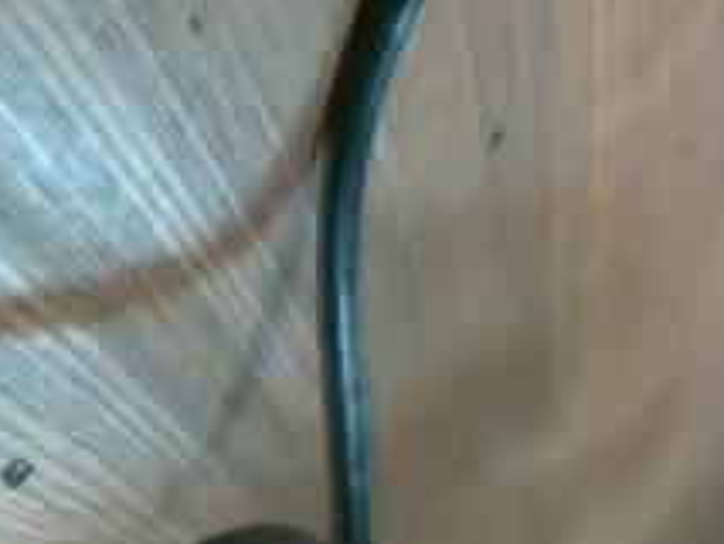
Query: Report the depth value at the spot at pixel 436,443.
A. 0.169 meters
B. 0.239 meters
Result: B.
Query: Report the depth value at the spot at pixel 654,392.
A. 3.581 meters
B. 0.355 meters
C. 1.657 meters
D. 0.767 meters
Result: B.
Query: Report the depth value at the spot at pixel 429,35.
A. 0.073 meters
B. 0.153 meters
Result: B.
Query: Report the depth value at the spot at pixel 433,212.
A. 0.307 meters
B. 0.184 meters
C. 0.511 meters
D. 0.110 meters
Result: B.
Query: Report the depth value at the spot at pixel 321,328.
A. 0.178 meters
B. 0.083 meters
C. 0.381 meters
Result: A.
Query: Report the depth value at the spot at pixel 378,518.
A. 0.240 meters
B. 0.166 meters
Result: A.
